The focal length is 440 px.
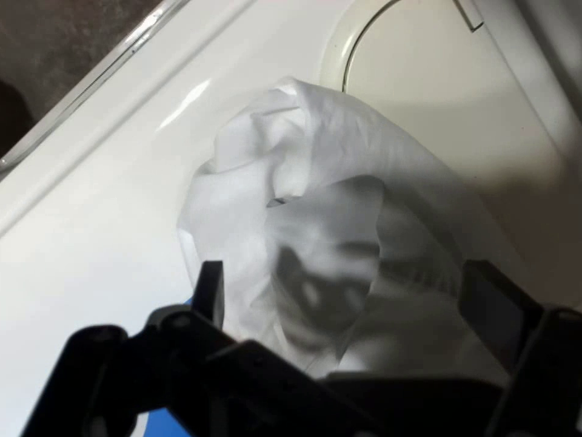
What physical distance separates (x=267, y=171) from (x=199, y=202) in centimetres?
5.0

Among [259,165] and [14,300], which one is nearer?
[259,165]

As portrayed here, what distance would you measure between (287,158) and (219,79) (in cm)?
8.8

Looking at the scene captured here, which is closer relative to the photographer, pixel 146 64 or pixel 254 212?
pixel 254 212

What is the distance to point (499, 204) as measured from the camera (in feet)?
1.20

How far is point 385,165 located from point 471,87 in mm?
100

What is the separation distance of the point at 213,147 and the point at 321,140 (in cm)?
9.2

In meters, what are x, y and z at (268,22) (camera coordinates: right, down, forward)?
(-0.016, -0.140, 0.317)

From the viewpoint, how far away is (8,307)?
0.35 metres

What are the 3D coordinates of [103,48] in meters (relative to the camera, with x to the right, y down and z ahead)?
(-0.479, -0.436, 1.109)

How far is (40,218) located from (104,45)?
929 millimetres

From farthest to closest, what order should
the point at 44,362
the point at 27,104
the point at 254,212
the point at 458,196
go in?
the point at 27,104, the point at 44,362, the point at 458,196, the point at 254,212

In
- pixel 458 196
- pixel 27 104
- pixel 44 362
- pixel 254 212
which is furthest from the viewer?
pixel 27 104

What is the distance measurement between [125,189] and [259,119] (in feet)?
0.41

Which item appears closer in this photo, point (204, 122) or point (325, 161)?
point (325, 161)

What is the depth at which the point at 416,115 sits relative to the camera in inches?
13.19

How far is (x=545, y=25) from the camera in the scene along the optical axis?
0.35 meters

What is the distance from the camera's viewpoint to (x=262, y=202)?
277 mm

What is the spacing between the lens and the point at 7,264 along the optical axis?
346mm

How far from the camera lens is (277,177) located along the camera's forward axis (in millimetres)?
286

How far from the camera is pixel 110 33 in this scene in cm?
110.1

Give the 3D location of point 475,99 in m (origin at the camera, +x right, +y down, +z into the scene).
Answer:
(0.135, -0.087, 0.338)

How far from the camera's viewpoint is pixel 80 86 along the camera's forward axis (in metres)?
0.77
